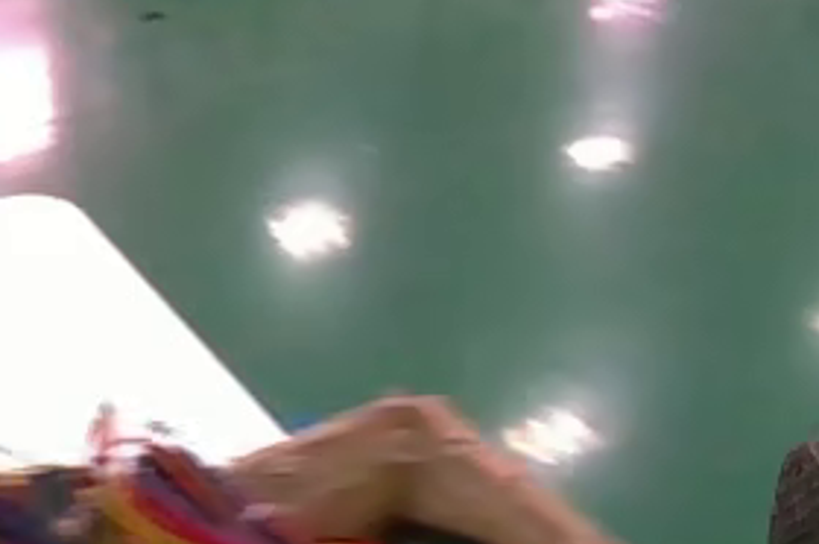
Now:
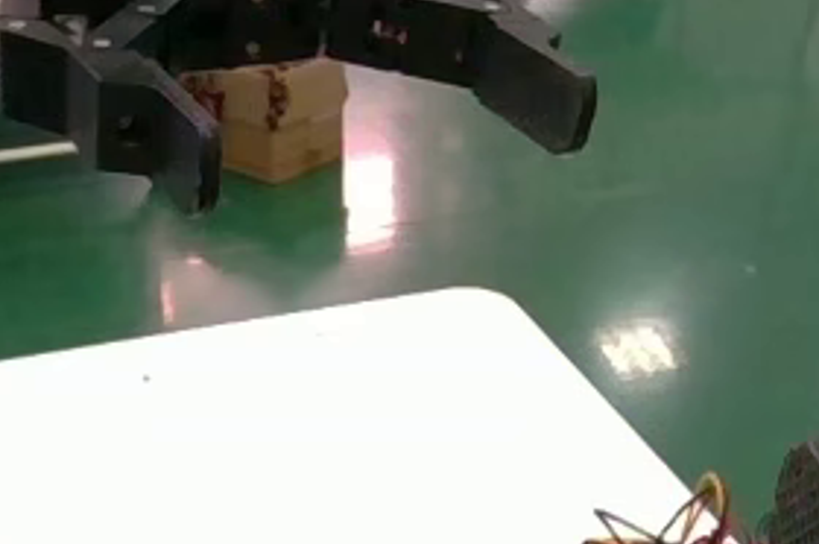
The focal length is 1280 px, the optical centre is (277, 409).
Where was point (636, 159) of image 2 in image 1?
[278, 44]
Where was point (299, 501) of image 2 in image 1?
out of view
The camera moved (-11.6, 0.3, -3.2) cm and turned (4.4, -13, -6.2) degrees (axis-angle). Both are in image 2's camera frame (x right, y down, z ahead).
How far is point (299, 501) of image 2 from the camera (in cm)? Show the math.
Same point in image 1: out of view, so can't triangulate
Estimated depth ≈ 93.6 cm
